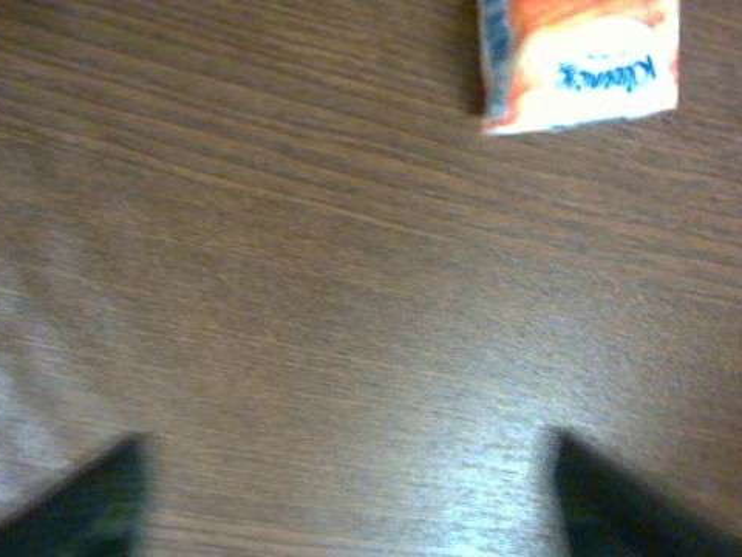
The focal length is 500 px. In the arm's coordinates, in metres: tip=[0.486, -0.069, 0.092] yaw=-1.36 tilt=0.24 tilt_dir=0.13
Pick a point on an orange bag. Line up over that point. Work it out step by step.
Orange bag: at (578, 54)
Where the gripper would land: (344, 313)
Gap right in the image ≈ 0.065 m
Gap up in the image ≈ 0.086 m
Image right, in the arm's axes = (cos(yaw), sin(yaw)) = (cos(-1.36), sin(-1.36)) = (0.209, -0.978)
Image up, in the arm's axes = (-sin(yaw), cos(yaw)) = (0.978, 0.209)
Move = gap right × image right + gap up × image up = 0.065 × (0.209, -0.978) + 0.086 × (0.978, 0.209) = (0.098, -0.046) m
Goal = tip + move = (0.486, -0.069) + (0.098, -0.046) = (0.584, -0.115) m
Distance to move = √(0.098² + (-0.046)²) = 0.108 m
Already lined up (within 0.02 m)? 0.108 ≥ 0.02, so no
